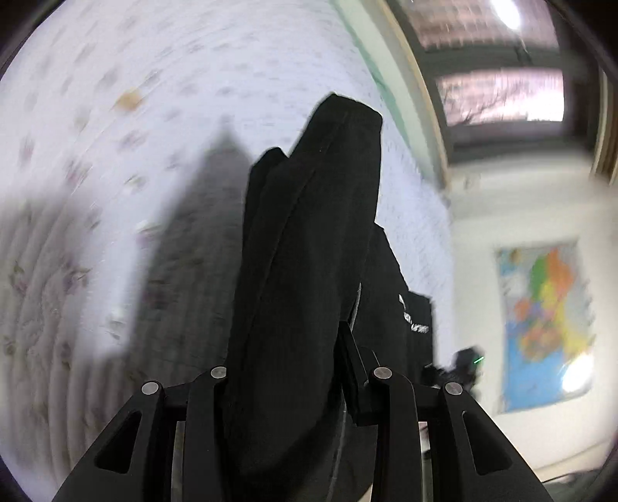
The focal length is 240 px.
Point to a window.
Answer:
[502, 77]

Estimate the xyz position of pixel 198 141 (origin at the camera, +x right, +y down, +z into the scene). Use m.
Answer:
(-0.075, -0.086, 0.139)

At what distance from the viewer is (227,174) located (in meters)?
0.17

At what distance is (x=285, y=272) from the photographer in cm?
8.3

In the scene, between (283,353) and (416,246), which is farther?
(416,246)

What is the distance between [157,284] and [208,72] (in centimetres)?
16.4

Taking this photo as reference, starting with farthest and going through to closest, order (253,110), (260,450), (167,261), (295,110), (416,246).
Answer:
(416,246) > (295,110) > (253,110) > (167,261) > (260,450)

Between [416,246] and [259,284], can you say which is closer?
[259,284]

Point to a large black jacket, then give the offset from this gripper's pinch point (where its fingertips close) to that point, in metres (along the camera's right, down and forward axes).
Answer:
(309, 270), offset (0.001, -0.032, -0.045)

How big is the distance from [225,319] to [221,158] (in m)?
0.12

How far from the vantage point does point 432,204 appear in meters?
0.92

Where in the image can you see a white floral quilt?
(96, 155)

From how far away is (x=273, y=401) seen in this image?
2.75 inches

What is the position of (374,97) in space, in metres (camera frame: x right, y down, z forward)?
(0.220, -0.532, 0.601)

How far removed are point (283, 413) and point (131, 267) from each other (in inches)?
4.03

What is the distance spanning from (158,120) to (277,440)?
0.560ft

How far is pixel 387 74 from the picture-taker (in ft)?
2.09

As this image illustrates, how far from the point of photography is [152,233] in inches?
4.47

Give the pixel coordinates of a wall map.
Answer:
[548,328]

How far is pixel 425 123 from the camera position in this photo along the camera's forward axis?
2.596 feet

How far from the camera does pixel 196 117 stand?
132 millimetres
